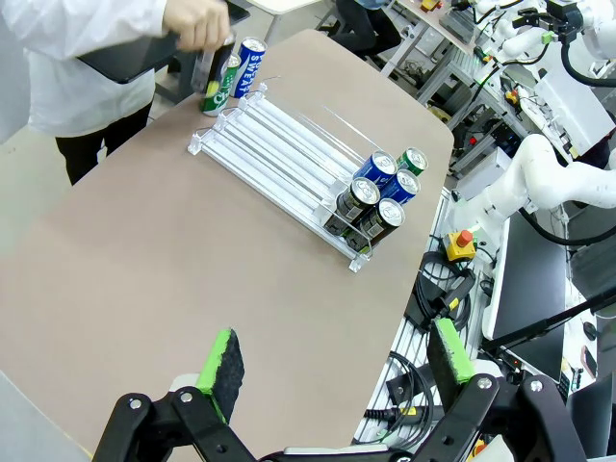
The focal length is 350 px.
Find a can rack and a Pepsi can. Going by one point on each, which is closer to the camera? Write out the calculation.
Can rack: at (281, 153), depth: about 67.4 cm
Pepsi can: at (379, 168), depth: about 56.6 cm
Depths: 56.6 < 67.4
Closer to the camera: Pepsi can
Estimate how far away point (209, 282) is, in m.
0.504
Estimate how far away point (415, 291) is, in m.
0.848
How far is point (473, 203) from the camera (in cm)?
97.0
